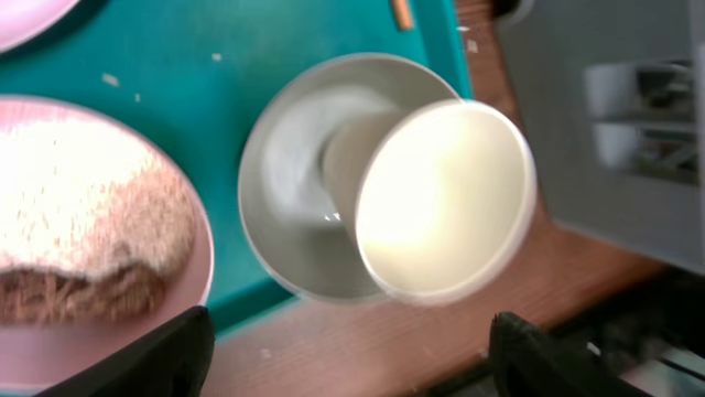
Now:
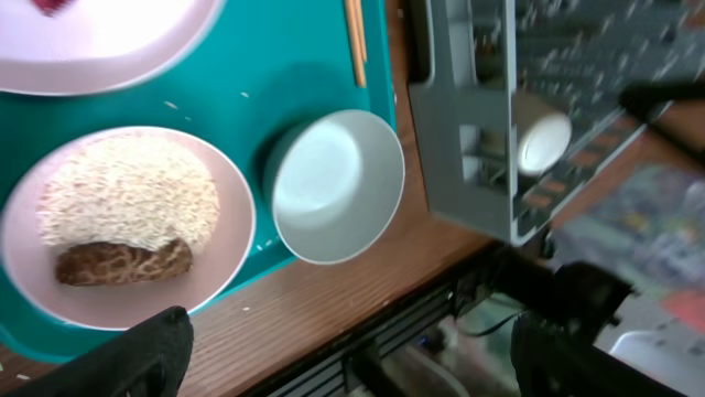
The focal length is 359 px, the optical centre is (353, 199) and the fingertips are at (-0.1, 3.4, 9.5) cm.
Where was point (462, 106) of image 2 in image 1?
[587, 32]
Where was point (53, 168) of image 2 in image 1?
out of view
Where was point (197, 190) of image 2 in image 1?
[158, 194]
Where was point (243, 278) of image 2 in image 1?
[248, 314]
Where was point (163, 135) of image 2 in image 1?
[96, 119]
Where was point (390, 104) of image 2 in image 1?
[457, 51]
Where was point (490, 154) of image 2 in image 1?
[660, 119]
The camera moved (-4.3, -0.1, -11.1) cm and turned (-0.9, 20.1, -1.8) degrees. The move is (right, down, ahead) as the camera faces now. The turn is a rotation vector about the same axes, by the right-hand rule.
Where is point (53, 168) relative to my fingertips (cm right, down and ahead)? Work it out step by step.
Match in image 1: out of view, so can't triangulate
Depth ≈ 18.4 cm
Right of the camera ≈ -15.6 cm
Down from the camera ≈ -1.6 cm
Offset = (right, down, depth) - fingertips = (-15.6, -1.6, 18.4) - (-0.1, 3.4, 9.5) = (-15.5, -5.0, 8.9) cm
Is that point where the fingertips would close? no
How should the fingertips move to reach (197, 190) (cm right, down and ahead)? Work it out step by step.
Match in image 1: (158, 194)
Lens distortion: small
Without the rotation = (158, 194) rotated by (0.9, -20.1, 1.8) degrees = (-54, 175)
Disparity in x = -54 - 197 = -251 px
Pixels from centre = -54 - 353 = -407 px
Depth = (focal length · move right - pixels from centre · move ahead) / disparity = (359 · (-4.3) - (-407) · (-11.1)) / (-251) = (-1543.7 - 4517.7) / (-251) = -6061.4 / (-251) = 24.1 cm
Right of the camera = (x - centre x) · depth / focal length = (197 - 353) · 24.1 / 359 = -10.5 cm
Down from the camera = (y - centre y) · depth / focal length = (190 - 199) · 24.1 / 359 = -0.6 cm
Offset = (right, down, depth) - fingertips = (-10.5, -0.6, 24.1) - (-0.1, 3.4, 9.5) = (-10.4, -4.0, 14.6) cm
Is that point where the fingertips would close? no
